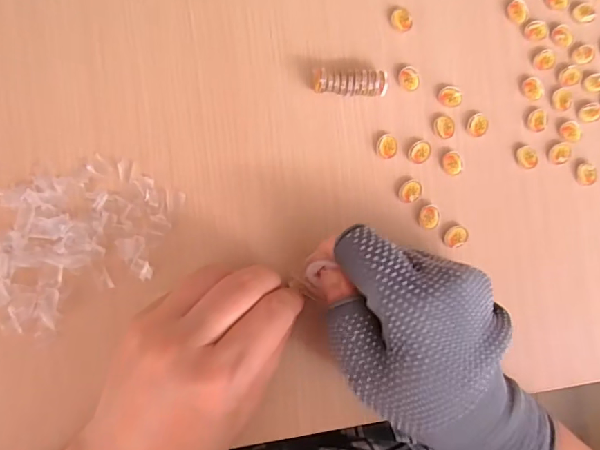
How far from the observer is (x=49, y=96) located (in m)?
0.247

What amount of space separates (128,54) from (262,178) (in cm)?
10.0

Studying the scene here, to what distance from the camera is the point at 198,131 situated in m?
0.256

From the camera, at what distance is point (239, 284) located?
0.683 ft

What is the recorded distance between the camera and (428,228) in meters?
0.271

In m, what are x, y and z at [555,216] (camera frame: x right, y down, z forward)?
(0.159, -0.005, 0.283)

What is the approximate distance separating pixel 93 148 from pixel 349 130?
0.144 m

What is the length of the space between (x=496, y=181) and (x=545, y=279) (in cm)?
7.0

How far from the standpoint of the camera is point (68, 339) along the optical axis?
0.797ft

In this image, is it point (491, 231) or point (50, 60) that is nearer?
point (50, 60)

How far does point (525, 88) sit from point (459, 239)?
0.103 meters

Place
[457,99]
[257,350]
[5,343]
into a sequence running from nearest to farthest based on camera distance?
[257,350] → [5,343] → [457,99]

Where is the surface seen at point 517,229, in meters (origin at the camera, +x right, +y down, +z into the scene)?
(0.134, 0.003, 0.282)

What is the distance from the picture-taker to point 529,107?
282 millimetres

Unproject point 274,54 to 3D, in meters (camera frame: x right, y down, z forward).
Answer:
(-0.015, -0.099, 0.263)

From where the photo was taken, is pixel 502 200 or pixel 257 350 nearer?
pixel 257 350

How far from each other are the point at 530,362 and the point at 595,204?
0.107 metres

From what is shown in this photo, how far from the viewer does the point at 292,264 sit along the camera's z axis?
0.848 feet

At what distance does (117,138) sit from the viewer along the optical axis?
251 mm

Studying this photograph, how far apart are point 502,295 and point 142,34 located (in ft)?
0.860

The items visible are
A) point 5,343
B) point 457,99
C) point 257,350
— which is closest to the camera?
point 257,350

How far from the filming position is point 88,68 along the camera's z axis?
0.822 feet
